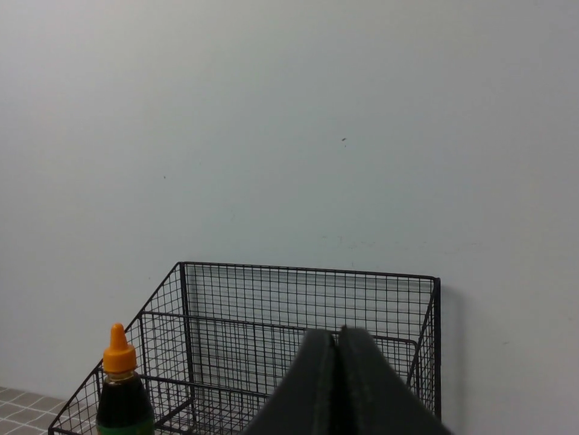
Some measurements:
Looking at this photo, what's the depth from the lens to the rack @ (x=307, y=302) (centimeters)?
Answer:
~68.4 centimeters
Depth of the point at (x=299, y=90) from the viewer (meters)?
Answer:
~0.638 meters
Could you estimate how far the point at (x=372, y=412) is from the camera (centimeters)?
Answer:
~8.0 centimeters
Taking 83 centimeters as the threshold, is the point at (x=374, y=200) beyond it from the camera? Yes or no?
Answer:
no
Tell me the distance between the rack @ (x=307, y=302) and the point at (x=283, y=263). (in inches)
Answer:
~2.3 inches
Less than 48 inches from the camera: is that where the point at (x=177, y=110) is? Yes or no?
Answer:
yes
